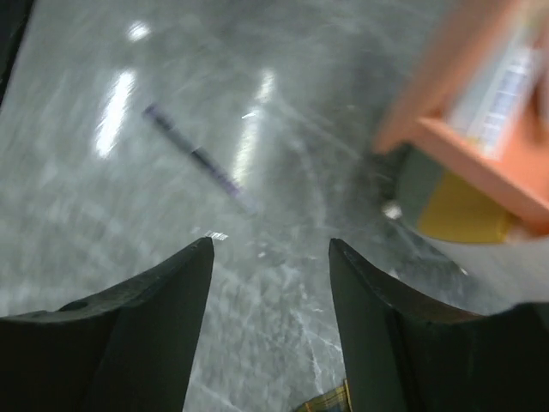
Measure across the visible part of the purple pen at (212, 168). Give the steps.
True size ≈ 14.3 cm
Endpoints: (146, 108), (257, 209)
Size in pixels = √((257 − 146)² + (209 − 108)²) = 150 px
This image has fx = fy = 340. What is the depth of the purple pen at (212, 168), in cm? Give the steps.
Distance from the camera = focal length × true size / size in pixels = 340 × 14.3 / 150 = 32.4 cm
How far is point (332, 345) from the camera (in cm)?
37.1
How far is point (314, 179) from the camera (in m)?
0.365
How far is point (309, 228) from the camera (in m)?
0.363
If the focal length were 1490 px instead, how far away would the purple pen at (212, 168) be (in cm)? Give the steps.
Distance from the camera = focal length × true size / size in pixels = 1490 × 14.3 / 150 = 142.0 cm
